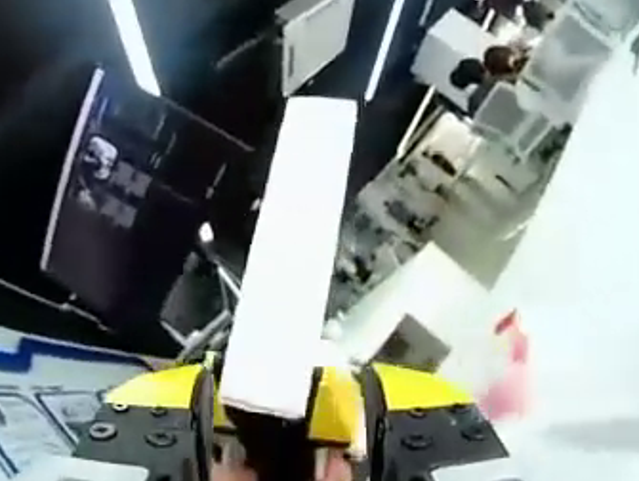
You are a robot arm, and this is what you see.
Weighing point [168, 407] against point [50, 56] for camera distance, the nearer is point [168, 407].
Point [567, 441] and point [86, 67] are 2.44 m apart.
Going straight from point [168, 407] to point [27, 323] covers 3.56 m.
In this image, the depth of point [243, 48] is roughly 2.85 m.
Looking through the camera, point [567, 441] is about 0.22 m away.
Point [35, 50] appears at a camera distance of 1.50 m.
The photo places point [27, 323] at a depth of 2.67 m.
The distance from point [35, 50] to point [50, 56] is 0.10 m.
